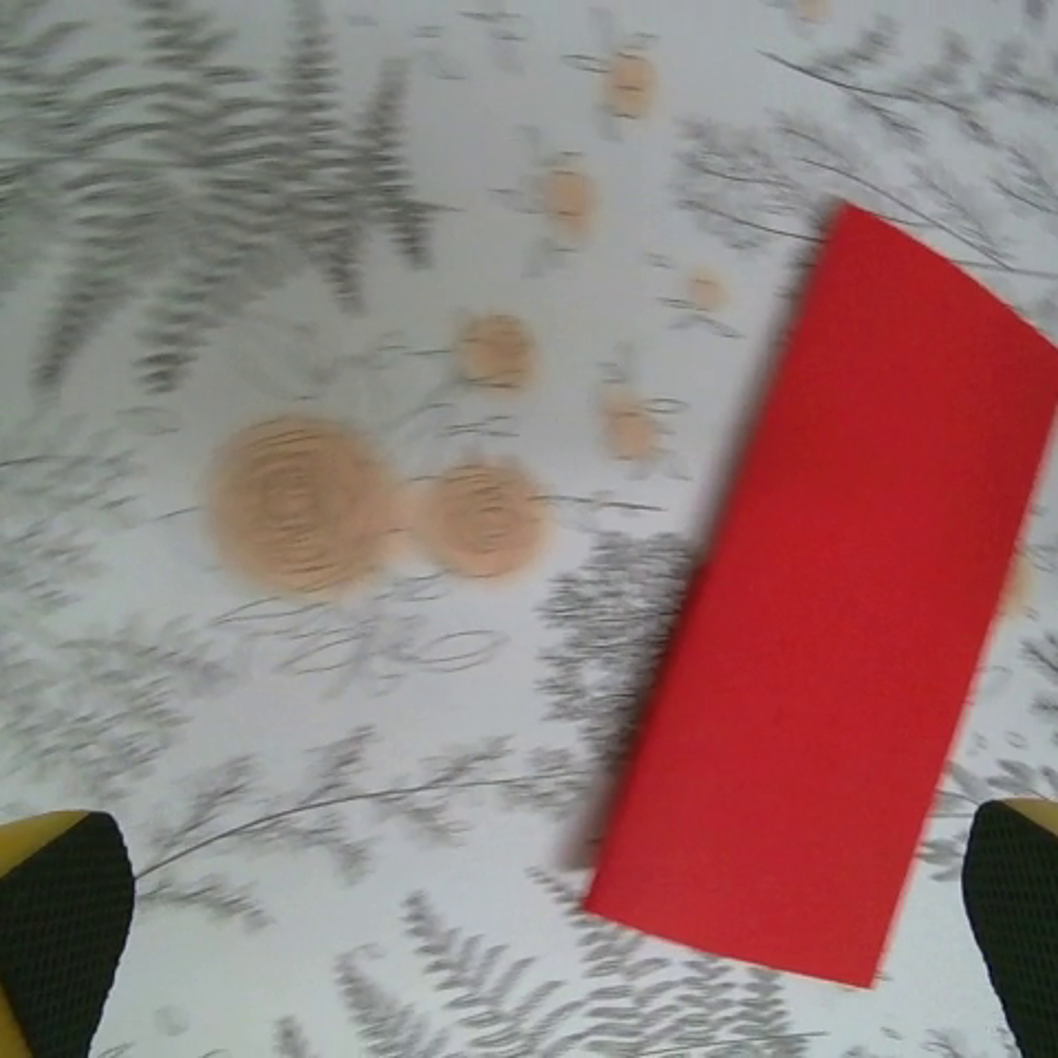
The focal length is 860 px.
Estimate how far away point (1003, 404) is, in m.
0.24
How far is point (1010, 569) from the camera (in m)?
0.25
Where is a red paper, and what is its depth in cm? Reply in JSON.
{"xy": [816, 677], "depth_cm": 22.6}
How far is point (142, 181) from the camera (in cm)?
18.2
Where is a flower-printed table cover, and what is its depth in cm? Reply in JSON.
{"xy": [488, 243], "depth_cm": 20.4}
